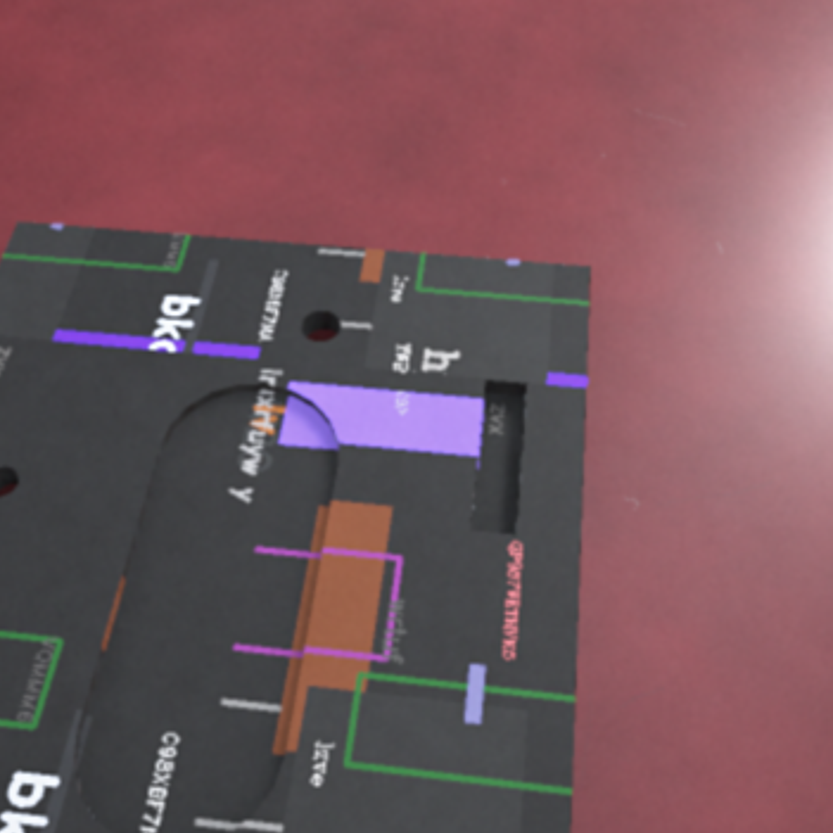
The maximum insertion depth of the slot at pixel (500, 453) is 7 millimeters.
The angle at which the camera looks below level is 55 deg.
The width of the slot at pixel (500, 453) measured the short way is 13 millimeters.
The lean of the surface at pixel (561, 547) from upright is 90 deg.
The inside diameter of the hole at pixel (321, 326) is 13 millimeters.
